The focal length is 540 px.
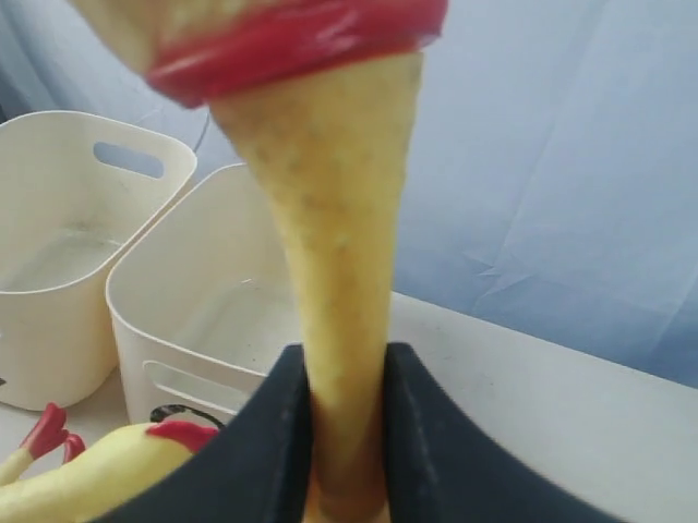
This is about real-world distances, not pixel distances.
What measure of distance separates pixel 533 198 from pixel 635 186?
107 millimetres

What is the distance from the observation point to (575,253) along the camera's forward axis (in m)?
0.668

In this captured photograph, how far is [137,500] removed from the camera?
6.4 centimetres

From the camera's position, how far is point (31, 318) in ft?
1.183

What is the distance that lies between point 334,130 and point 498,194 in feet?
1.985

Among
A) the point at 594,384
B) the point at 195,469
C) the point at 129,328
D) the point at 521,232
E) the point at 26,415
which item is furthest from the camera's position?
the point at 521,232

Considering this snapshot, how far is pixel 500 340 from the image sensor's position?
0.609 meters

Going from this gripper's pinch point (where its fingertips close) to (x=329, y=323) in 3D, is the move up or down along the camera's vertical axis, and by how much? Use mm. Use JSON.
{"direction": "up", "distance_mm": 18}

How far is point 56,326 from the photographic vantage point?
0.371 meters

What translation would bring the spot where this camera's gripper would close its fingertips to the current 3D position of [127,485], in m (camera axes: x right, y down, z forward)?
(-0.100, 0.079, 0.126)

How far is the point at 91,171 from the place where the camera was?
57.7 cm

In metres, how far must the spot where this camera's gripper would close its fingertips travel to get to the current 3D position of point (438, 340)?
0.486

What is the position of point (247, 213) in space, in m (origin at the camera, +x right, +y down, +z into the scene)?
(-0.104, -0.029, 0.558)

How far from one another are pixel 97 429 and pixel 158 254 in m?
0.148

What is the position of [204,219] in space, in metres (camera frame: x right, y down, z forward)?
(-0.133, -0.020, 0.500)

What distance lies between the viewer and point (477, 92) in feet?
1.949

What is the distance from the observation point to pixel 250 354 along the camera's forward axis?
520 mm

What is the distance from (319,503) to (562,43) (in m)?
0.552

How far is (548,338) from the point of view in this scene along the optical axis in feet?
2.449

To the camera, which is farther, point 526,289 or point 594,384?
point 526,289

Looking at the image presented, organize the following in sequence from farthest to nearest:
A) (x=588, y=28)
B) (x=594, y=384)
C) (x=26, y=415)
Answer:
(x=594, y=384)
(x=588, y=28)
(x=26, y=415)

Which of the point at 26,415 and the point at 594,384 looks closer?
the point at 26,415

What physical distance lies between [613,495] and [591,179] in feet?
1.072

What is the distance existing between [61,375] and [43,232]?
22.5 cm

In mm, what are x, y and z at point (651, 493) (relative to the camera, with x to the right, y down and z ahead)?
(273, 227, 487)

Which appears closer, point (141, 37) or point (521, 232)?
point (141, 37)

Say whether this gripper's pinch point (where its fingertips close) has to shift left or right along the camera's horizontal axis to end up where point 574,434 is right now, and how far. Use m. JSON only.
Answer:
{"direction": "right", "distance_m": 0.220}
